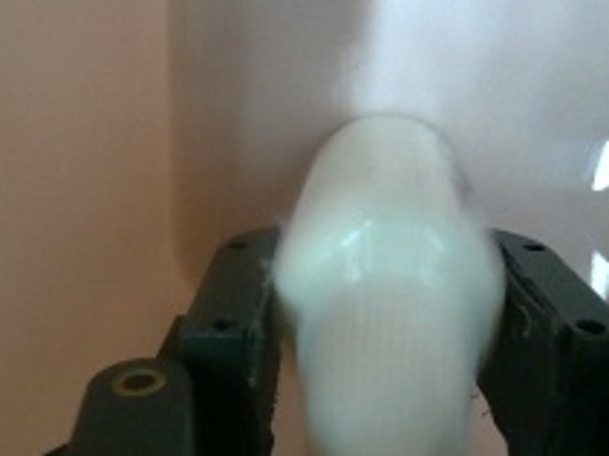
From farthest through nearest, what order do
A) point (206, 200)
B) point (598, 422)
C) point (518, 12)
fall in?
point (206, 200)
point (518, 12)
point (598, 422)

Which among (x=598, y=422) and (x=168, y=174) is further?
(x=168, y=174)

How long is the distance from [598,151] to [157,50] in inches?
3.37

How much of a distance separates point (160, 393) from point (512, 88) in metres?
0.083

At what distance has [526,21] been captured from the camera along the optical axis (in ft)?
0.360

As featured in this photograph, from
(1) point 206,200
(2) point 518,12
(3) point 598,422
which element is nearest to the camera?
(3) point 598,422

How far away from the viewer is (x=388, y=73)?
0.345 ft

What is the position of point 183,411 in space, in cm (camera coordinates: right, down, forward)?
(-1.3, 1.9, 6.6)

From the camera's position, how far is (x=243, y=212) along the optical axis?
12.4 cm

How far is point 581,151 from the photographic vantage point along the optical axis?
118 mm

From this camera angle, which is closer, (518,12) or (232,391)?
(232,391)

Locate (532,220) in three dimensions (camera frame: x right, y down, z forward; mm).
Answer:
(46, -1, 126)

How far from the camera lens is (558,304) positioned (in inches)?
3.11

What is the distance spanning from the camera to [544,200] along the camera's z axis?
0.405 feet

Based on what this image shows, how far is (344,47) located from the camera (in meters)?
0.116

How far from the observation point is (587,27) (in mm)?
109

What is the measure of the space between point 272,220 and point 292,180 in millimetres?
10

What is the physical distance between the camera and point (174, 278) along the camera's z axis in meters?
0.141

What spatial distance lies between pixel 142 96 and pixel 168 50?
0.036 feet

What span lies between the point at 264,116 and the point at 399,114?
0.108 ft

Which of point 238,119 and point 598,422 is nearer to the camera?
point 598,422

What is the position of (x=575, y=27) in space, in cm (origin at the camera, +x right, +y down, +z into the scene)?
(4.7, -3.5, 10.9)

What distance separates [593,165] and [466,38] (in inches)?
1.38
